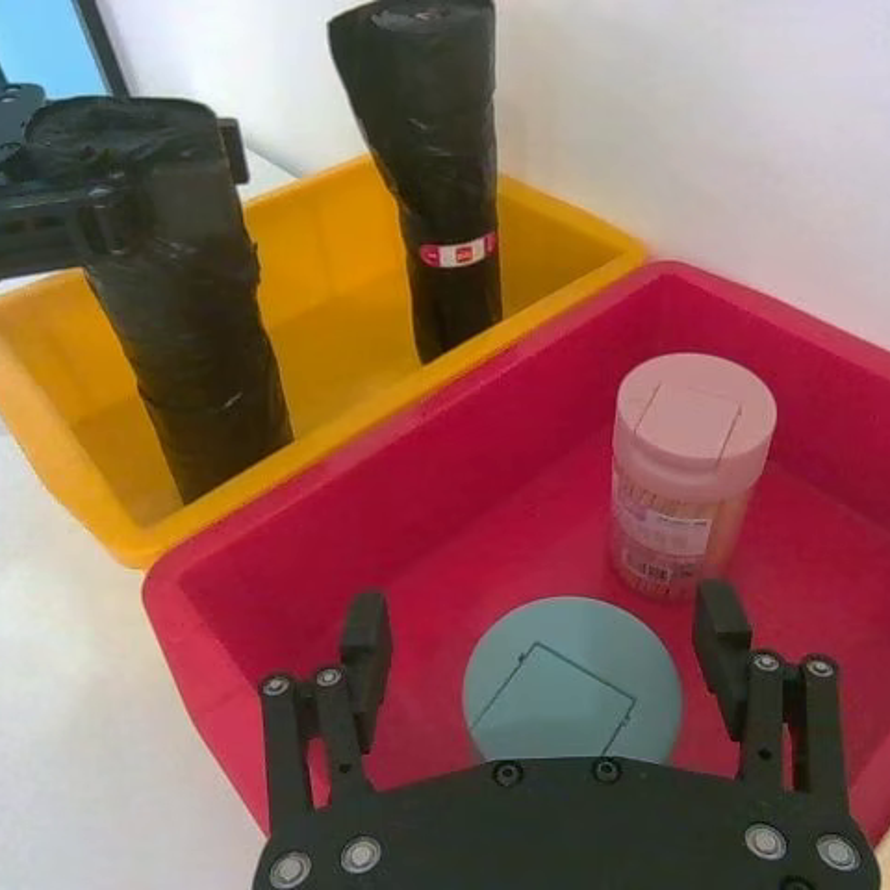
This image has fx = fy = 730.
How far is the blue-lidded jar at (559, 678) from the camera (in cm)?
16.3
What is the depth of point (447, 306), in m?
0.319
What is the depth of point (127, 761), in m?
0.240
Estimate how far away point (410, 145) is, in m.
0.264
